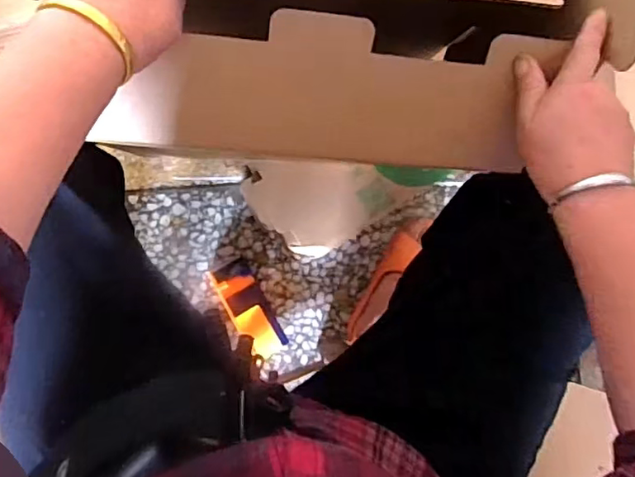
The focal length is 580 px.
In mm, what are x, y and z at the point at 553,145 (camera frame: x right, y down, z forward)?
(156, -63, 384)

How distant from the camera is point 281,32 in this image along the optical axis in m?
0.40

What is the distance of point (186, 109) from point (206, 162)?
19.70 inches

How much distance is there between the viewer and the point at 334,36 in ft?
1.32

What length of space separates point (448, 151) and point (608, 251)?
0.462ft

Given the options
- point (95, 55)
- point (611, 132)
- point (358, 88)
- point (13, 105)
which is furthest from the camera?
point (358, 88)

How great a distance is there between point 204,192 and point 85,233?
448mm

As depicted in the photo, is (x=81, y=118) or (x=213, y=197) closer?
(x=81, y=118)

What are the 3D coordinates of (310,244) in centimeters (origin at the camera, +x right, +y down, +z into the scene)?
(-1.1, 0.6, 88.3)

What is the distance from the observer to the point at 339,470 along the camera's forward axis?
32.3cm

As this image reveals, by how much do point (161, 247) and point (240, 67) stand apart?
1.769ft

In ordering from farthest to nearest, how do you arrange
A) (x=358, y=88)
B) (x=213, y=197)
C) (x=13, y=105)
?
(x=213, y=197), (x=358, y=88), (x=13, y=105)

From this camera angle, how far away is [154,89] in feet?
1.35

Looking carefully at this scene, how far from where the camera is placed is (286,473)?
1.040 feet

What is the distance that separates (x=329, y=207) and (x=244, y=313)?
0.20m

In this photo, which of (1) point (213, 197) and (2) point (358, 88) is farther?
(1) point (213, 197)

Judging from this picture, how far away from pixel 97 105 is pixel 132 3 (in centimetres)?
6.5

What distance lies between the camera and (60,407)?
0.45 meters

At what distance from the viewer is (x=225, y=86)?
417mm

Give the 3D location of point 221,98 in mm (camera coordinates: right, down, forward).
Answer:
(-73, -106, 424)

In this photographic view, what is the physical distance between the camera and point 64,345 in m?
0.46

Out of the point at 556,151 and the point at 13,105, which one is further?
the point at 556,151

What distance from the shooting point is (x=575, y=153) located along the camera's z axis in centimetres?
37.9
